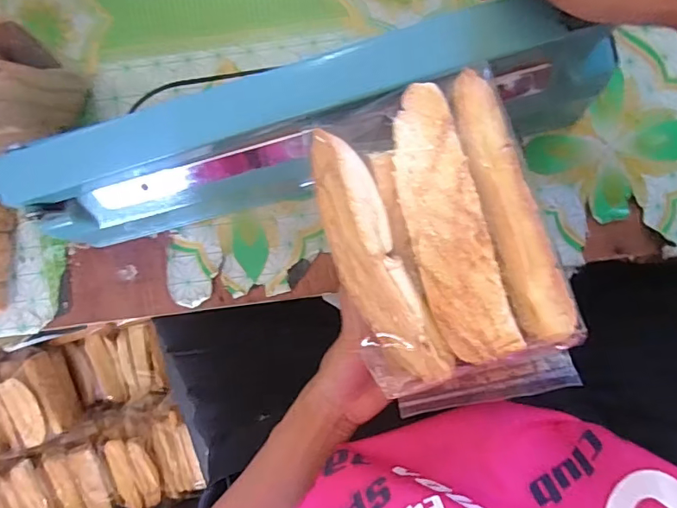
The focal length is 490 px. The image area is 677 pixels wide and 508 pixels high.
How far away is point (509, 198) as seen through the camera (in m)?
0.242

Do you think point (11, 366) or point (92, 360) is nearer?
point (11, 366)

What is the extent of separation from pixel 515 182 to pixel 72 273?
0.357m

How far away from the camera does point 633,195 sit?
0.379 metres

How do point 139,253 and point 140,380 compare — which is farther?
point 140,380

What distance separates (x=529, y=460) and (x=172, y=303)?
295 mm

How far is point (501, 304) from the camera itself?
9.51 inches

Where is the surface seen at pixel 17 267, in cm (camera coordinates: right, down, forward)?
(-27.1, 1.1, 41.8)

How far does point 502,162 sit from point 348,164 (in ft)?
0.253

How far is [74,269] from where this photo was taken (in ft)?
1.357

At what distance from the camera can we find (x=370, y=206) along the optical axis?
26.1 centimetres

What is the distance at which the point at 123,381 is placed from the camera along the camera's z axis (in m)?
0.984

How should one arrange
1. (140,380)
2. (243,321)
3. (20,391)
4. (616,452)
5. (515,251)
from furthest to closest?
(140,380) > (20,391) > (243,321) > (616,452) > (515,251)

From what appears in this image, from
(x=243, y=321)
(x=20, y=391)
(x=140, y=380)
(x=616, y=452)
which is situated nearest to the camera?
(x=616, y=452)

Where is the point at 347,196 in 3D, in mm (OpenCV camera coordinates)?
(5, -30, 256)

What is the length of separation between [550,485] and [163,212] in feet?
1.055

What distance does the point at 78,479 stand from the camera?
887mm

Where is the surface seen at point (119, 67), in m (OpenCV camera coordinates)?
(-0.176, -0.150, 0.398)

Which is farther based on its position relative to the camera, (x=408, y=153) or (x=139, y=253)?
(x=139, y=253)

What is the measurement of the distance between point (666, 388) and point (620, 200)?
19.5 centimetres

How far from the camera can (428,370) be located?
0.848ft

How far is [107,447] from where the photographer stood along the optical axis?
2.796 ft

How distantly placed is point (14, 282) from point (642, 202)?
513 millimetres
